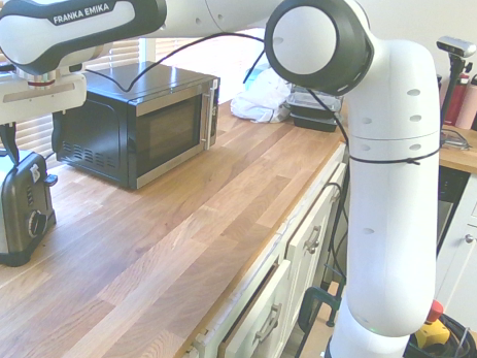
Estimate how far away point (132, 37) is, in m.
0.530
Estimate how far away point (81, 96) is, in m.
0.809
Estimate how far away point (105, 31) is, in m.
0.515
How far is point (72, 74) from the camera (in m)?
0.756
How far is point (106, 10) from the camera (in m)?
0.503
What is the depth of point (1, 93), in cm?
66.7
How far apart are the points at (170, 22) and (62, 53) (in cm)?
15.5
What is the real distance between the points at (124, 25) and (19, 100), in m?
0.309
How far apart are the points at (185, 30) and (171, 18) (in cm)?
2.6
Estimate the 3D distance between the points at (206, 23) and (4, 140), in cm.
46.1
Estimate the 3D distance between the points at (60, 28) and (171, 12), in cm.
14.8
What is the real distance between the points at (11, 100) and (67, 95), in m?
0.111
